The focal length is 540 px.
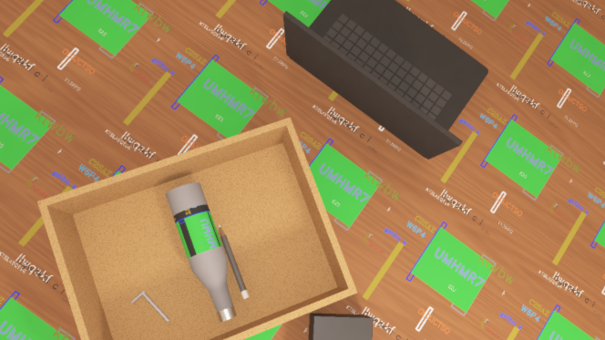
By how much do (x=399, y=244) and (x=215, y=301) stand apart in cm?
34.0

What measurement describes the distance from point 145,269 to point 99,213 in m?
0.123

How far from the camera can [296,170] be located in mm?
950

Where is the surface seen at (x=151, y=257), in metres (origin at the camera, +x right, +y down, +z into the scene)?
(-0.256, 0.149, 0.939)

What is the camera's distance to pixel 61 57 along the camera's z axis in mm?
996

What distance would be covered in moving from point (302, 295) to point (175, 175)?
0.301 meters

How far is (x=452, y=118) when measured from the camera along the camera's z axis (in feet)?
3.364

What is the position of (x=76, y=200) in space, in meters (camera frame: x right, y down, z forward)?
(-0.350, 0.048, 0.865)

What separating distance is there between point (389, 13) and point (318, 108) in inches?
9.41

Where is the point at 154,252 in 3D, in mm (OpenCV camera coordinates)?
(-252, 140, 941)

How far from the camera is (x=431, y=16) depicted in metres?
1.076

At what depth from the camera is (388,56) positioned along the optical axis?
40.85 inches

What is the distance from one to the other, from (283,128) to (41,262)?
461 mm

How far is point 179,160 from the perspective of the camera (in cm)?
85.7

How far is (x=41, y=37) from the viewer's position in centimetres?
100.0

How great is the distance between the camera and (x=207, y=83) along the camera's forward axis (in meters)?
1.010

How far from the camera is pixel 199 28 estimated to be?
3.376 feet

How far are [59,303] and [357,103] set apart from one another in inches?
24.05
